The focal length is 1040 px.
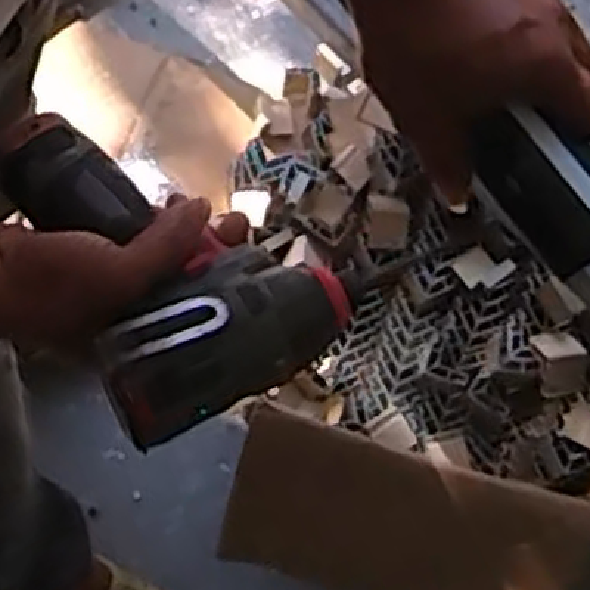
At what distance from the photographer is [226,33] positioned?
1375 mm

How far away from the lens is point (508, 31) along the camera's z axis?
0.446m

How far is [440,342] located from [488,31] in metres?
0.707

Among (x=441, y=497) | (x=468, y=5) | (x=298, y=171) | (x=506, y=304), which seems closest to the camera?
(x=468, y=5)

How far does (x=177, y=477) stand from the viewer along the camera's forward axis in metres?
1.166

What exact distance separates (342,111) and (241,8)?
0.223 metres

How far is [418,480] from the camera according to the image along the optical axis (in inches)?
38.65

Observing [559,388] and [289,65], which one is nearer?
[559,388]

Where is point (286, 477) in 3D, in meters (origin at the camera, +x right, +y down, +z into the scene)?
(-0.008, 0.176, 0.996)

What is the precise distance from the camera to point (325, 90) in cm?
134.0

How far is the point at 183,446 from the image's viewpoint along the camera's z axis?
117.0 cm

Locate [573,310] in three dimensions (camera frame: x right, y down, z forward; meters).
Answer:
(0.278, 0.016, 1.066)

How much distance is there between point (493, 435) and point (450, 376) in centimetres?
9.2

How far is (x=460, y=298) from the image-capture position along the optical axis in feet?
3.710

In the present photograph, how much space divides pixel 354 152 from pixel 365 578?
1.717 ft

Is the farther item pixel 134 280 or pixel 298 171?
pixel 298 171

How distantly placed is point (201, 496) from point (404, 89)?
0.780 m

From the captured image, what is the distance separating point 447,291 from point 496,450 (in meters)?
0.177

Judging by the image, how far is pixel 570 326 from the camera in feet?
3.503

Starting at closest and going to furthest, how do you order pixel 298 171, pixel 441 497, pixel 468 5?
pixel 468 5 → pixel 441 497 → pixel 298 171

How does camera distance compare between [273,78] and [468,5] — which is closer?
[468,5]

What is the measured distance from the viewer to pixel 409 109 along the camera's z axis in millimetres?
482

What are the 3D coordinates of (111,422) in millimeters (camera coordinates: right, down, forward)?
(-213, 148, 1186)
